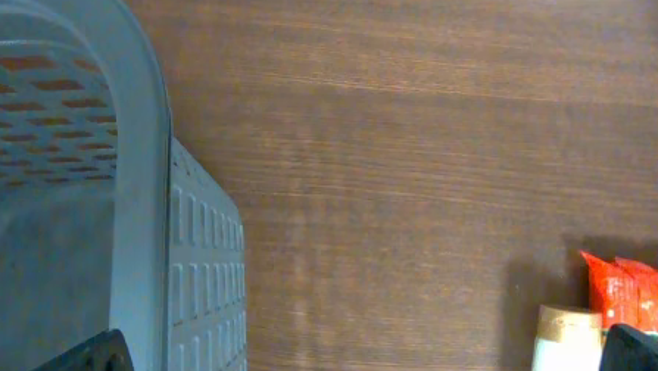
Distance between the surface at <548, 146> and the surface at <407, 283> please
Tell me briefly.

Approximately 182 millimetres.

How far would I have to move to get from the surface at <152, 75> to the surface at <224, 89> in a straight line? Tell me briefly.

Close to 301 millimetres.

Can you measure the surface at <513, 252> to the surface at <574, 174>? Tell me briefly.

~93 millimetres

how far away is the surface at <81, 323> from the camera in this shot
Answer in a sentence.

I'd estimate 437 millimetres.

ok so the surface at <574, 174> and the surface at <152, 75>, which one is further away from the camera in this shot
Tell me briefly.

The surface at <574, 174>.

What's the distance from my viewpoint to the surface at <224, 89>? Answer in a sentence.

The camera is 468 millimetres from the surface at <224, 89>.

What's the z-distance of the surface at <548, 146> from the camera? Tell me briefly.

About 427 millimetres from the camera.

